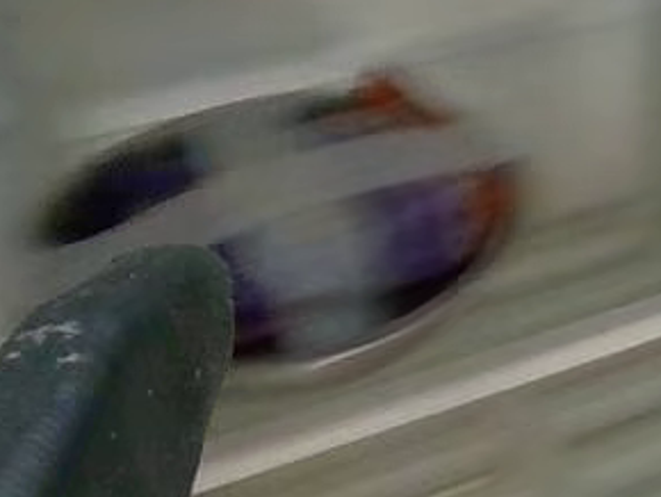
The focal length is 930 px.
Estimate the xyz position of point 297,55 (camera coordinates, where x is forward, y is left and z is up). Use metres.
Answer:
(0.438, 0.015, 0.089)

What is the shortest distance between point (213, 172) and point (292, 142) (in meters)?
0.03

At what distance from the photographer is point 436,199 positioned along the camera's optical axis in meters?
0.31

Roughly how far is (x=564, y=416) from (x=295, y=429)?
22.6 centimetres

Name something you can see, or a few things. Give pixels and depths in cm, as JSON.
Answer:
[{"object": "dish", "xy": [288, 210], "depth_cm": 30.7}]

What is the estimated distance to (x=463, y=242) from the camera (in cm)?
29.9

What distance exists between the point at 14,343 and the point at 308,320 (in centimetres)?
20.2

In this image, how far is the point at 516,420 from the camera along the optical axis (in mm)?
452

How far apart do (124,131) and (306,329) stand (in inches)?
7.69

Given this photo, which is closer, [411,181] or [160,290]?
[160,290]

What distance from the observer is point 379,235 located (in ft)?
0.96

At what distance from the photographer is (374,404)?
0.27 m

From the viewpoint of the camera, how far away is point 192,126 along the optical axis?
366 millimetres

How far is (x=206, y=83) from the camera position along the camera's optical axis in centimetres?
43.2

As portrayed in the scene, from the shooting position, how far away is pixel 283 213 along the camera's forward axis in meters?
0.31

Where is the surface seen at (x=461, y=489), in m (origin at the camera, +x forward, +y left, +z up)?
(0.425, -0.061, -0.112)
